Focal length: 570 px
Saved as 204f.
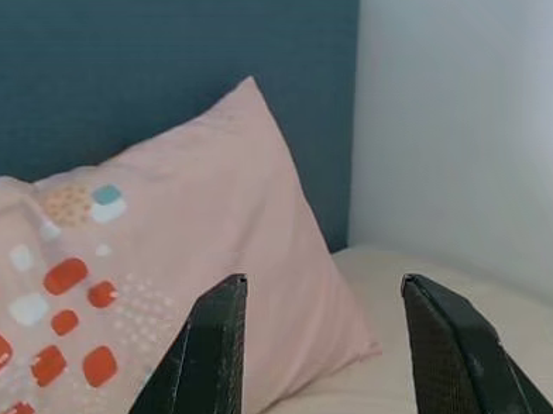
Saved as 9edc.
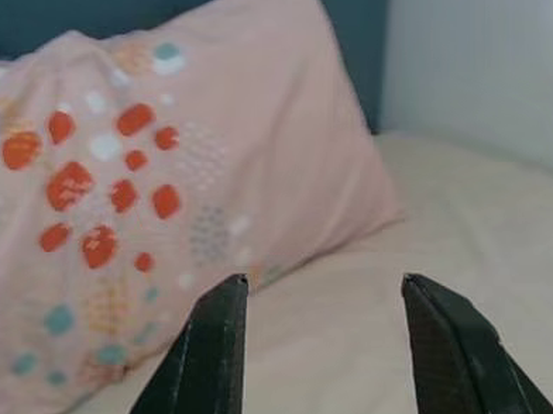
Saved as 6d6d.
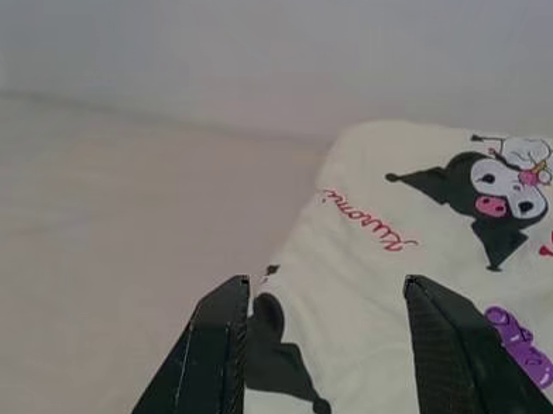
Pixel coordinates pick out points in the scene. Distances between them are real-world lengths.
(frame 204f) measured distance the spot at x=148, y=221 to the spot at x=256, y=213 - 13.0 centimetres
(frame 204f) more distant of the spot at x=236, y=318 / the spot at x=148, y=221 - The spot at x=148, y=221
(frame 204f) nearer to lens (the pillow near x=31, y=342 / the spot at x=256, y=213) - The pillow near x=31, y=342
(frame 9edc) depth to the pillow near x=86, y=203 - 51.7 centimetres
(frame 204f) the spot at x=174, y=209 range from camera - 57.3 centimetres
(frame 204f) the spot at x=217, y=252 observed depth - 58.9 centimetres
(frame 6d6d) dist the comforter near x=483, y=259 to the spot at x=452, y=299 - 61.9 centimetres
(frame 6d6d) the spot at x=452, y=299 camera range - 9.8 centimetres
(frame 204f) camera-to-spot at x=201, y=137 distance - 64.5 centimetres
